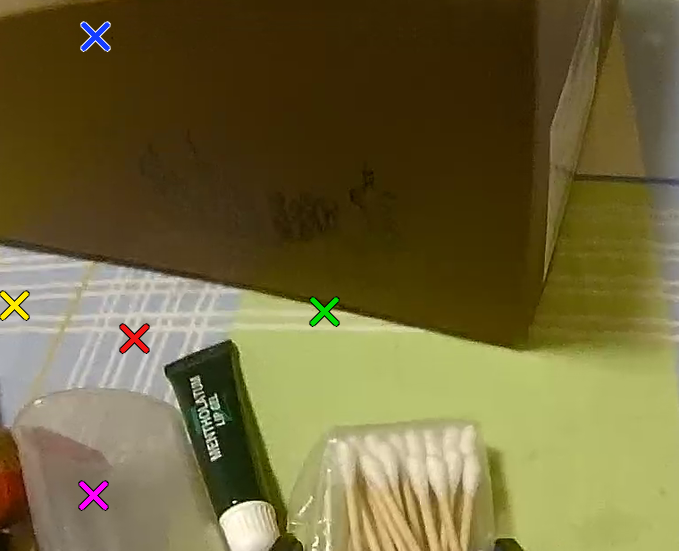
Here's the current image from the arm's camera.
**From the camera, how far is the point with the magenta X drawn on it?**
About 6.0 inches

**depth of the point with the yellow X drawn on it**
About 10.6 inches

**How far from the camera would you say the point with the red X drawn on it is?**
About 9.4 inches

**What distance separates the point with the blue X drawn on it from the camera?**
About 6.5 inches

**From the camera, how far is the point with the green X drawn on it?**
About 9.0 inches

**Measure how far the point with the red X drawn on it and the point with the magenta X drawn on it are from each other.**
About 3.7 inches

